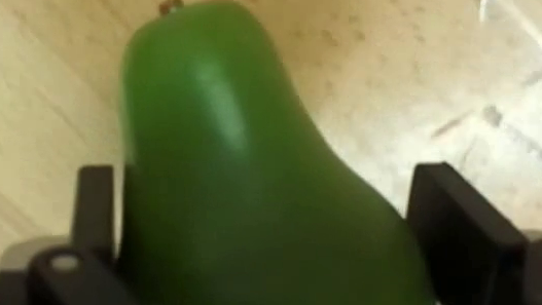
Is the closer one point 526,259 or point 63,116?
point 526,259

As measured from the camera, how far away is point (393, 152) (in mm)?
208

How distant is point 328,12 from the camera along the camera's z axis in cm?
18.7

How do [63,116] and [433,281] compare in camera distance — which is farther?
[63,116]

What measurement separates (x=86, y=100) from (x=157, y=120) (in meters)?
0.045

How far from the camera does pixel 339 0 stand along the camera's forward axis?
0.185 meters

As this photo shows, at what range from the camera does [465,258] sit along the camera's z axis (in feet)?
0.487

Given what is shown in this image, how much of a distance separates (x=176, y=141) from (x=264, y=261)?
0.031 metres

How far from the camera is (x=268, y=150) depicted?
149 mm

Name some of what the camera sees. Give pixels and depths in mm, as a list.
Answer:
- green pear-shaped toy (229, 124): 150 mm

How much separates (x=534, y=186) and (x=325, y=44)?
2.88 inches

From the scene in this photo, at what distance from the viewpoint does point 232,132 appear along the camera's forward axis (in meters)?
0.149

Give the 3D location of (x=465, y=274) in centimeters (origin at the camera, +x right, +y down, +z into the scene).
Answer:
(3.6, 2.3, 14.9)

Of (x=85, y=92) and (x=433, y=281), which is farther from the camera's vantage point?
(x=85, y=92)

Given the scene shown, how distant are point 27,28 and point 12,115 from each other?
2.5cm

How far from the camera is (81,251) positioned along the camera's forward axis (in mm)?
123

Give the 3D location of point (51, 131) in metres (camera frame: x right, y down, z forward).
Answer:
(-0.059, -0.006, 0.196)

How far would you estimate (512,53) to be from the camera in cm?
19.6
